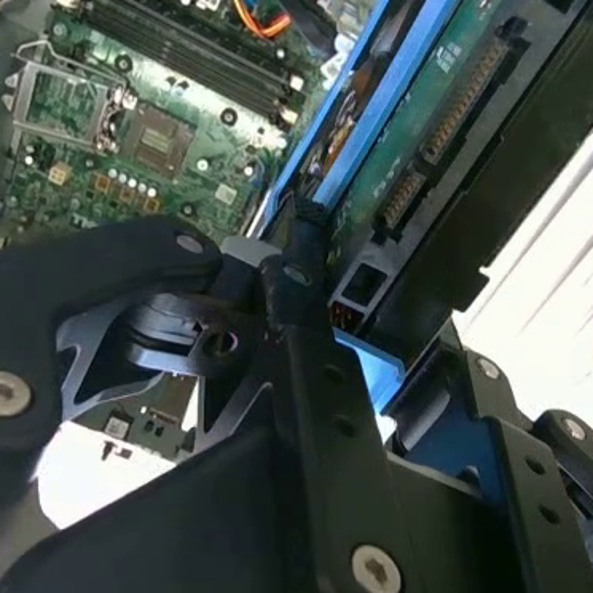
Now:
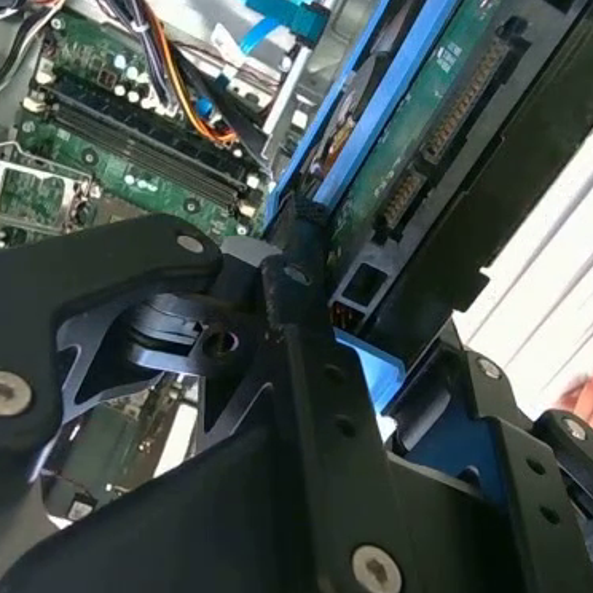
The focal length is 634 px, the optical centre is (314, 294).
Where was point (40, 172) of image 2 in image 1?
[72, 77]
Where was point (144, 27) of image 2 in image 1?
out of view
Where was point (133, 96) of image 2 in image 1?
out of view
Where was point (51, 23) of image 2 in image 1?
out of view
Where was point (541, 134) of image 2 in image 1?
on the gripper
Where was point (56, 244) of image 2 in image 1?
on the gripper
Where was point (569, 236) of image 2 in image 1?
out of view
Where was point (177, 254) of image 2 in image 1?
on the gripper
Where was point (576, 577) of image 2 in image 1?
on the gripper
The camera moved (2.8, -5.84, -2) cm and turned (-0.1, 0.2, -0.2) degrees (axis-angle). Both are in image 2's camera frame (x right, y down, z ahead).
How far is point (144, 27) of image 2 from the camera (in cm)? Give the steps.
In image 1: out of view, so can't triangulate
Depth by eye ≈ 32.8 cm
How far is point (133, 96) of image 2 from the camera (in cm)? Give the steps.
In image 1: out of view, so can't triangulate
Depth by eye ≈ 39.3 cm
